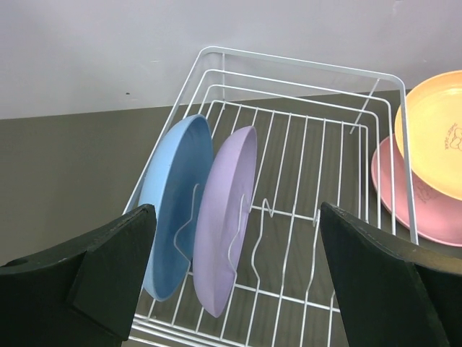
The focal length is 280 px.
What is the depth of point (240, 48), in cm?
44.5
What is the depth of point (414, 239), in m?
0.299
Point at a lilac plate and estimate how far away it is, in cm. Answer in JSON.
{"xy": [232, 176], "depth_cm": 22.8}
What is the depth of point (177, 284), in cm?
32.7
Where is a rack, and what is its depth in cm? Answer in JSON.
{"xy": [318, 142], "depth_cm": 48.3}
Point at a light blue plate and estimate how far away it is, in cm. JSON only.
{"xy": [180, 165], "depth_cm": 31.3}
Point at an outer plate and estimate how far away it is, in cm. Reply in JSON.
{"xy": [434, 101], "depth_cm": 41.8}
